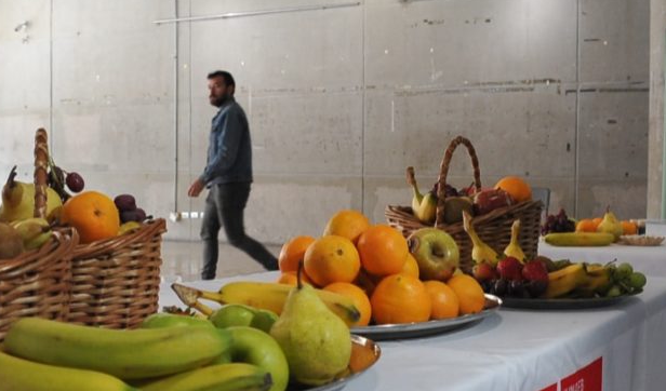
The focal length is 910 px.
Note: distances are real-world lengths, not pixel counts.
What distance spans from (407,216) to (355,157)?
24.8 feet

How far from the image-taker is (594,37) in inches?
335

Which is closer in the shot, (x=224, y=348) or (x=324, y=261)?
(x=224, y=348)

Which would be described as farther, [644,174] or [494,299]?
[644,174]

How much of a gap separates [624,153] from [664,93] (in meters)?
1.73

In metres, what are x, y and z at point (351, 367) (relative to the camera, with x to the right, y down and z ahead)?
(0.02, 0.19, 1.01)

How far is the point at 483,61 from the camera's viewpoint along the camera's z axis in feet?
29.7

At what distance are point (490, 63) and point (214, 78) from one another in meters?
3.82

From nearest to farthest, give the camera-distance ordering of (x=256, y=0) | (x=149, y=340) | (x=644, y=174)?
(x=149, y=340) < (x=644, y=174) < (x=256, y=0)

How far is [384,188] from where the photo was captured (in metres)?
9.57

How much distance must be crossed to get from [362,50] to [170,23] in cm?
252

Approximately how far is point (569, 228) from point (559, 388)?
6.42 feet

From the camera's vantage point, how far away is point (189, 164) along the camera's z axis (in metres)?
10.7

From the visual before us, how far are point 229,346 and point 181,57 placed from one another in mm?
10107

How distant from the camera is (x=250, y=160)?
6.22m

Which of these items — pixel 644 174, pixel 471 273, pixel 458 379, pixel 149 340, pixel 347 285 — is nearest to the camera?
pixel 149 340

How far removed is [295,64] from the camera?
9.98m

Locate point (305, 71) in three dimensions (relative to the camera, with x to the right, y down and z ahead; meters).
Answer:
(-0.30, -1.33, 9.93)

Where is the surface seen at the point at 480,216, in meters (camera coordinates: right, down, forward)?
(0.33, 0.05, 2.09)

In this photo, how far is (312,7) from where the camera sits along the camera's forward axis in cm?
989

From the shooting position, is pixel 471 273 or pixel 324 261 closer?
pixel 324 261

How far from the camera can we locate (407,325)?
1295 millimetres

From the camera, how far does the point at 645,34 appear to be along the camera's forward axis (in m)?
8.33
